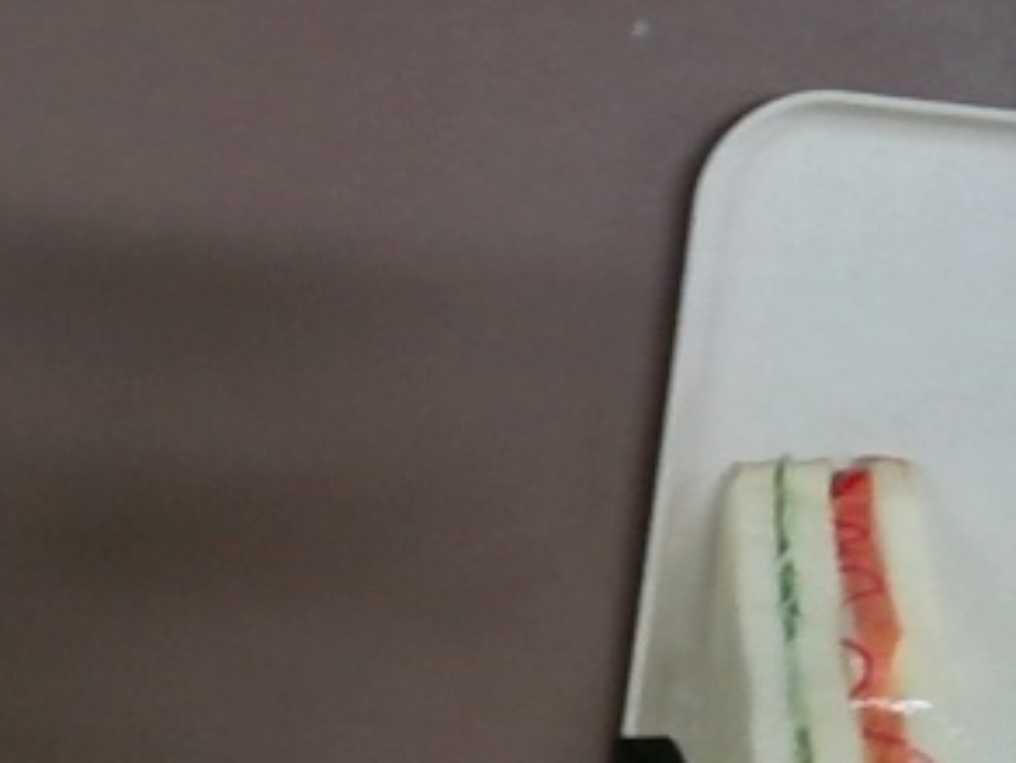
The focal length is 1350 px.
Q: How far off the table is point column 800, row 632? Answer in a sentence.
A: Its height is 6.4 cm.
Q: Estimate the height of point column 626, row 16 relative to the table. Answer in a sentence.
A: Its height is 0.0 cm.
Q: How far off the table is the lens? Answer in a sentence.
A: It's 37.8 cm up.
